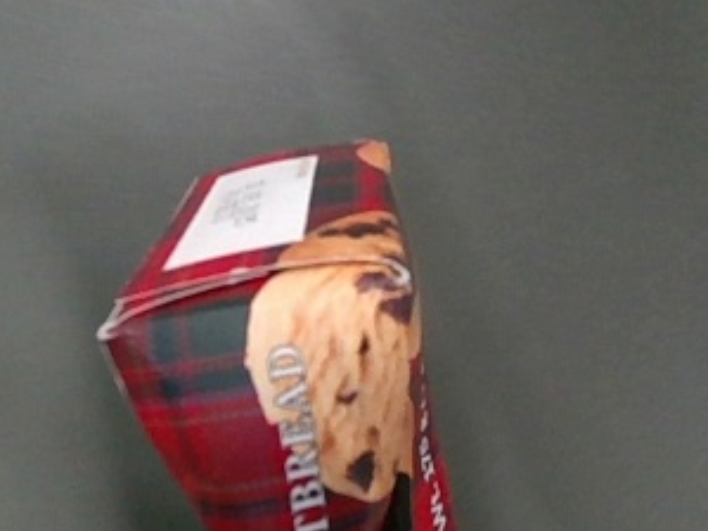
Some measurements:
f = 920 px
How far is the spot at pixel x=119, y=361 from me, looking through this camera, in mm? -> 108
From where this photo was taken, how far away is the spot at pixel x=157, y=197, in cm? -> 19.9
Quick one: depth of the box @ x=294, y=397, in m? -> 0.105
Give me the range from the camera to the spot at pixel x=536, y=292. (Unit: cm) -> 21.0
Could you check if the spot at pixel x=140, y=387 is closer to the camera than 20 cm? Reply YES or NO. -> YES
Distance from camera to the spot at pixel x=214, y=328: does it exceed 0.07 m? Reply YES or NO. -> YES
